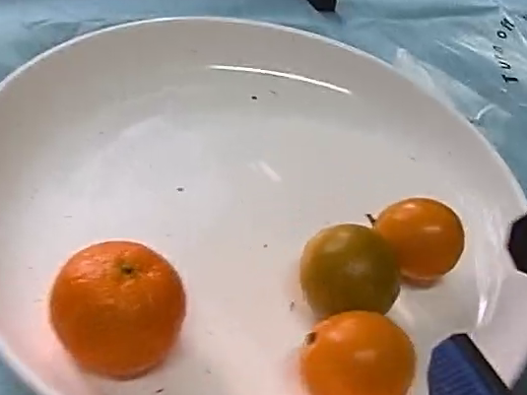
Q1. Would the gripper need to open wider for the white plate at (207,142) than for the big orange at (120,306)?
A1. yes

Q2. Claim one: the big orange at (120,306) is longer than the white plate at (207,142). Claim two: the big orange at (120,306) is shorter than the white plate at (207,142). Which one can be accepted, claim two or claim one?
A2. claim two

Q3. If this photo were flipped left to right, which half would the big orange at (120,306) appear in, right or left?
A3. right

